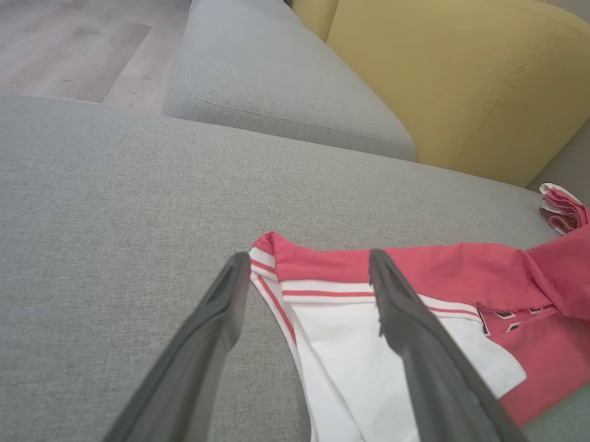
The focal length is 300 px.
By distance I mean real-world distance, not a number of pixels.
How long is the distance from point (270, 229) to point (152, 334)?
125 mm

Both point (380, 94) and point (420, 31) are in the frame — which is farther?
point (380, 94)

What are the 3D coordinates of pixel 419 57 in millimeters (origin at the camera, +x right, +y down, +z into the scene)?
(341, -449, 817)

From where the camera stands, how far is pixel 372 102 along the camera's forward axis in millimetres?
777

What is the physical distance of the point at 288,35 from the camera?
1067 mm

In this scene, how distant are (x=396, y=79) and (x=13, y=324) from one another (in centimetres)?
99.9

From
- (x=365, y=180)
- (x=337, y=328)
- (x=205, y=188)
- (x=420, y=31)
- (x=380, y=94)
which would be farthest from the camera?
(x=380, y=94)

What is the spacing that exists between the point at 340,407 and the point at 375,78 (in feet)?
3.487

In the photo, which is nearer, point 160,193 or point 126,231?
point 126,231

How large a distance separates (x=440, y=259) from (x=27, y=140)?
0.405 meters

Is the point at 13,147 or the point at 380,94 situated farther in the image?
the point at 380,94

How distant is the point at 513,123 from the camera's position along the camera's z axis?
62.6cm

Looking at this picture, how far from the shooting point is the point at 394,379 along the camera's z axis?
0.574 ft

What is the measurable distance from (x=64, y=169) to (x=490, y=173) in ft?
2.677

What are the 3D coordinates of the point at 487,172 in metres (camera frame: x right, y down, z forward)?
(0.469, -0.118, 0.710)

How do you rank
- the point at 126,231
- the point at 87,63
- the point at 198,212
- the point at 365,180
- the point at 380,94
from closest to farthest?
the point at 126,231 < the point at 198,212 < the point at 365,180 < the point at 380,94 < the point at 87,63

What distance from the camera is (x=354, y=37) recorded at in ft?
3.951

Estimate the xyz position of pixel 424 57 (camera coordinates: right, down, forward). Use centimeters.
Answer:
(34.6, -43.9, 79.8)

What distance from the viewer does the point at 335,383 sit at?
17.0 centimetres

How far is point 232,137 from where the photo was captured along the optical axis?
0.389m

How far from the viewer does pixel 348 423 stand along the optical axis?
15.6 cm

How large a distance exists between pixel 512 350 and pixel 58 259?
1.124ft

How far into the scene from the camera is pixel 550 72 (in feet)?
1.848
